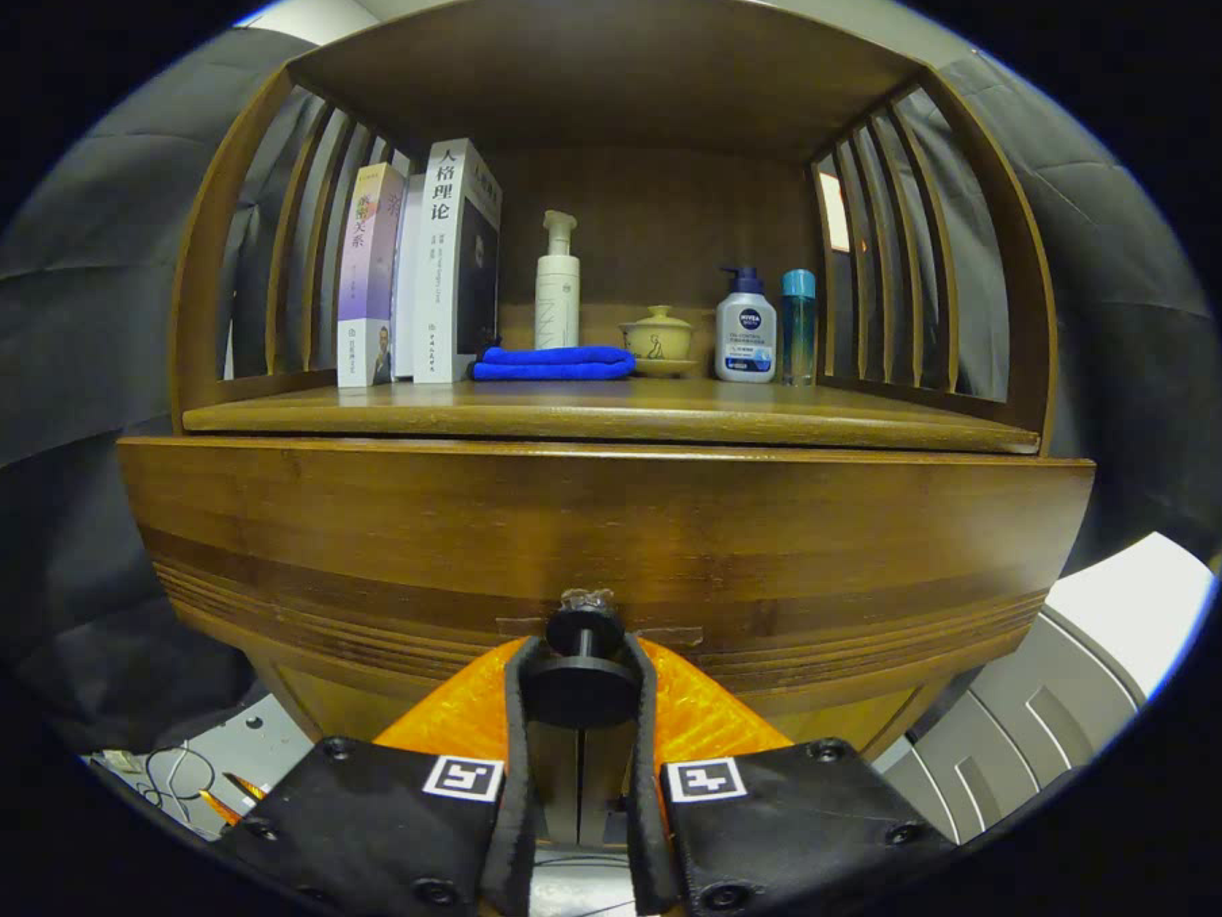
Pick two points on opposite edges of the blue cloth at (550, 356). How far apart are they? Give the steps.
True size ≈ 12.5 cm
Edge pixels: (481, 356), (631, 356)
Apparent size = 631 - 481 = 150 px
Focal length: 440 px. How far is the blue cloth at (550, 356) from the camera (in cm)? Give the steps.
Distance from the camera = focal length * true size / apparent size = 440 * 12.5 / 150 = 36.7 cm
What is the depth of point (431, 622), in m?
0.180
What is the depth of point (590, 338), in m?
0.499
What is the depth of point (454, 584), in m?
0.173
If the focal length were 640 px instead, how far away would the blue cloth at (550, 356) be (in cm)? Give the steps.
Distance from the camera = focal length * true size / apparent size = 640 * 12.5 / 150 = 53.3 cm
